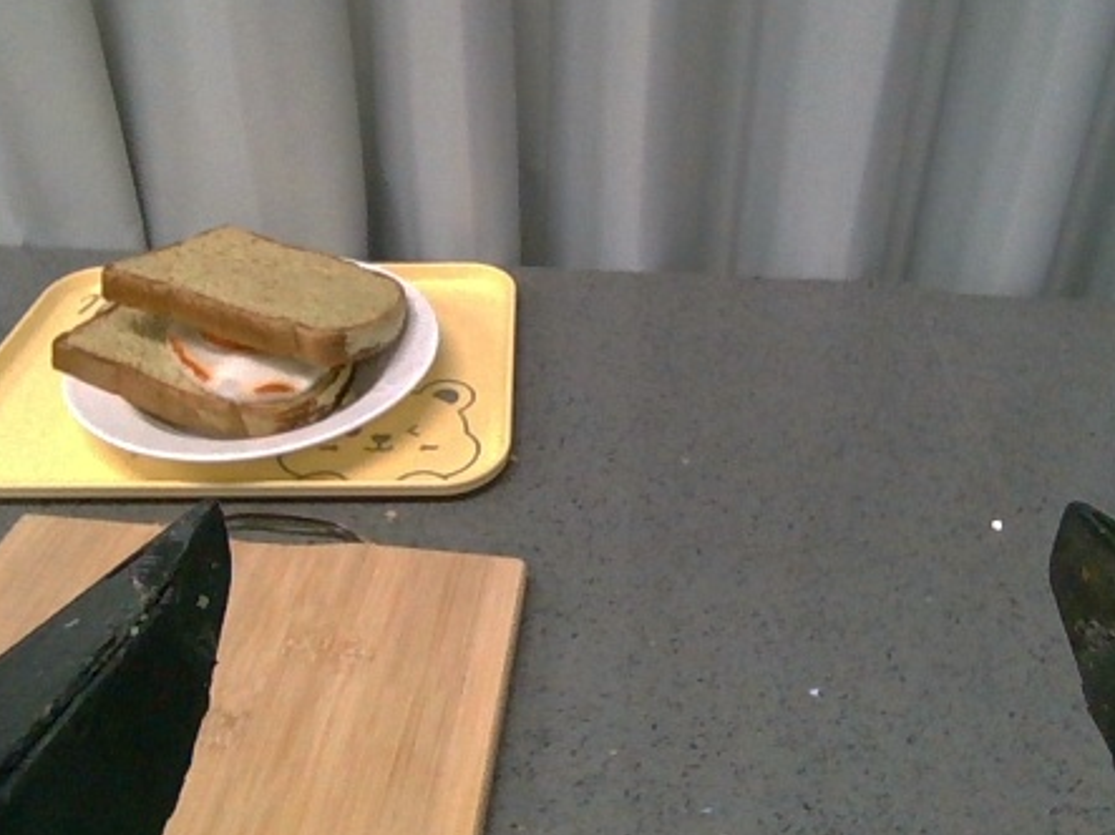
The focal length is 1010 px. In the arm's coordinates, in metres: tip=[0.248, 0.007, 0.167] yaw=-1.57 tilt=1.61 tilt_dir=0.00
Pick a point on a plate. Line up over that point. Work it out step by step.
Plate: at (393, 373)
Spot straight below the gripper: below the picture
Error right in the picture ~ -0.092 m
Error up in the picture ~ 0.379 m
Picture right, in the arm's axes = (cos(yaw), sin(yaw)) = (cos(-1.57), sin(-1.57)) = (0.001, -1.000)
Picture up, in the arm's axes = (-sin(yaw), cos(yaw)) = (1.000, 0.001)
Move = error right * picture right + error up * picture up = -0.092 * (0.001, -1.000) + 0.379 * (1.000, 0.001) = (0.379, 0.092) m
Goal = tip + move = (0.248, 0.007) + (0.379, 0.092) = (0.627, 0.099) m
Length of the move = sqrt(0.379**2 + 0.092**2) = 0.390 m
Lined up already (within 0.02 m)? 0.390 >= 0.02, so no
